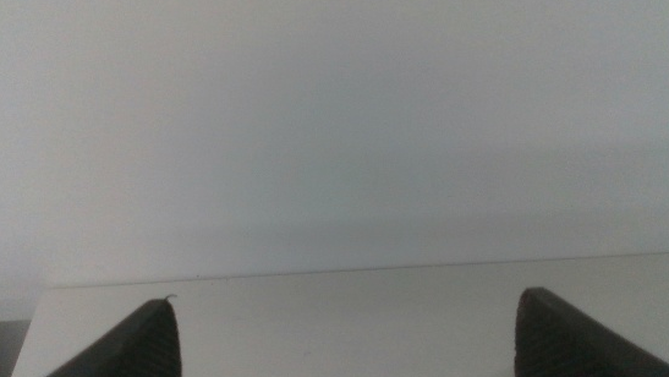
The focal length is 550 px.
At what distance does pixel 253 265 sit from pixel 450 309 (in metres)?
0.239

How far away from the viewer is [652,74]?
59.2cm

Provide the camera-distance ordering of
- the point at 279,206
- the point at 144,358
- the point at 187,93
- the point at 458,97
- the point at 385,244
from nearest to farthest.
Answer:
the point at 144,358, the point at 187,93, the point at 458,97, the point at 279,206, the point at 385,244

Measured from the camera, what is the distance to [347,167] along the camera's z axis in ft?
1.963

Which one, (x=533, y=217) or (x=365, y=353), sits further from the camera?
(x=533, y=217)

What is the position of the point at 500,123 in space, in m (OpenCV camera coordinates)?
(0.178, -0.070, 0.598)

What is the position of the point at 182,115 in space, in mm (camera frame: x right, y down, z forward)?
(-146, -70, 533)

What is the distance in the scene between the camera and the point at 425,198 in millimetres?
642

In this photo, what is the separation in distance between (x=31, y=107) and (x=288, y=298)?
0.333 meters

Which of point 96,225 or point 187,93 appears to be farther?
point 96,225

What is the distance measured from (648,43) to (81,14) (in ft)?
1.783

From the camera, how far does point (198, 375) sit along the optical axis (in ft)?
1.837

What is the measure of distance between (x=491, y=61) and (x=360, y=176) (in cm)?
17.9

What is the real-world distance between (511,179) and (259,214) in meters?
0.292

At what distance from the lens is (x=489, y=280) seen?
689 mm

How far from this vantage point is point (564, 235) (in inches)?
27.98

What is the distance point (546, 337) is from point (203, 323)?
21.87 inches

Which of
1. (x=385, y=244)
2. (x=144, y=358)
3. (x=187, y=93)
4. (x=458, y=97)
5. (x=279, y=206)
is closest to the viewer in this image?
(x=144, y=358)

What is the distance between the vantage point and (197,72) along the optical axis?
0.515 m

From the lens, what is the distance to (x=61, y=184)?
22.00 inches

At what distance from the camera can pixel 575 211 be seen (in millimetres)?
688

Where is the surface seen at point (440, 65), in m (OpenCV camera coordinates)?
(0.105, -0.121, 0.550)

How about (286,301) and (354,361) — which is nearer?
(354,361)
